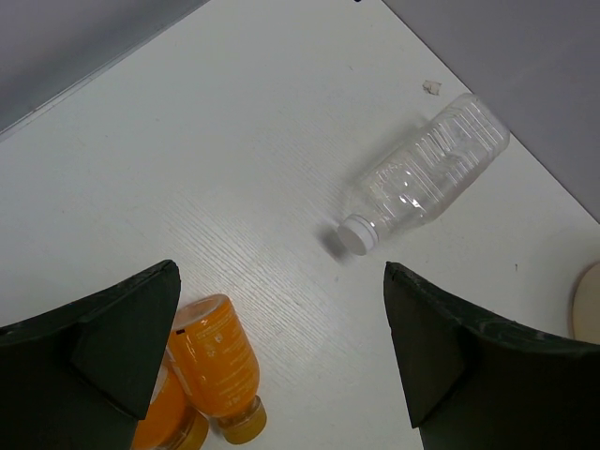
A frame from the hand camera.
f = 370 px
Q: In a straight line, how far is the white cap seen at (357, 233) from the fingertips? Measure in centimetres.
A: 21.5 centimetres
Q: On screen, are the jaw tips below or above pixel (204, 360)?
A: above
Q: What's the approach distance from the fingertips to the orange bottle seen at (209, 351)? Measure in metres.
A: 0.021 metres
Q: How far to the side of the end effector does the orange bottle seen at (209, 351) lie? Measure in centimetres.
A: 5.7 centimetres left
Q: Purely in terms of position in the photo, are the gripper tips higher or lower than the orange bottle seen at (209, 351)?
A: higher
